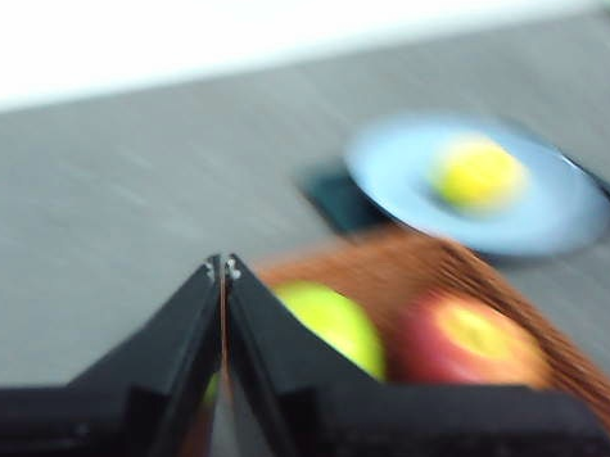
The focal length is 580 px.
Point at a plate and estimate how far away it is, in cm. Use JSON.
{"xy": [563, 215], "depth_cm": 52.3}
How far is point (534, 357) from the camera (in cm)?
32.3
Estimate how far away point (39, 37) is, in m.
0.744
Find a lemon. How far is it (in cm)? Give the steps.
Location: (479, 175)
Edges: (447, 153), (508, 204)
Span in the image = √((508 - 447)² + (204 - 153)²) = 80 px
Real span ≈ 7.2 cm
Depth = focal length · real span / span in the image = 580 · 7.2 / 80 = 52.2 cm
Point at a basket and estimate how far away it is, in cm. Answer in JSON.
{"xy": [554, 354], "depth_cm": 33.9}
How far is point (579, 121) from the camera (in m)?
0.673
